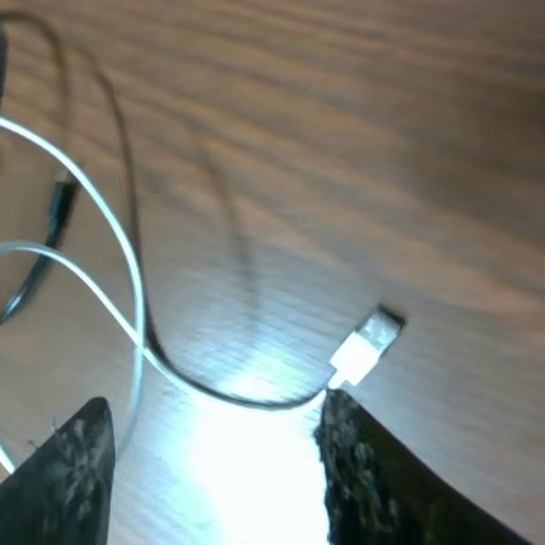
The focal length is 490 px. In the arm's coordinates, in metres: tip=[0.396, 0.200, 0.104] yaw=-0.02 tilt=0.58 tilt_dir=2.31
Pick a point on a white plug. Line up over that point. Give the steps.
White plug: pixel (356, 356)
Spot straight below the gripper: (320, 353)
Offset right in the image ~ 0.014 m
Offset up in the image ~ 0.000 m
Image right, in the arm's axes = (cos(yaw), sin(yaw)) = (cos(-0.02), sin(-0.02)) = (1.000, -0.020)
Image up, in the arm's axes = (-sin(yaw), cos(yaw)) = (0.020, 1.000)
Move = offset right * image right + offset up * image up = 0.014 * (1.000, -0.020) + 0.000 * (0.020, 1.000) = (0.014, 0.000) m
New position = tip + move = (0.396, 0.200) + (0.014, 0.000) = (0.410, 0.200) m
Length of the move = sqrt(0.014**2 + 0.000**2) = 0.014 m
Lined up to begin with (within 0.02 m)? 0.014 < 0.02, so yes
